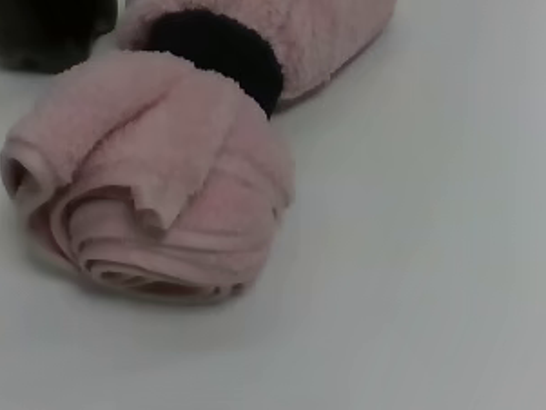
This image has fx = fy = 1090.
towel (x, y) ... column 187, row 89
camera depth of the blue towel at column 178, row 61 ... Blue towel not visible
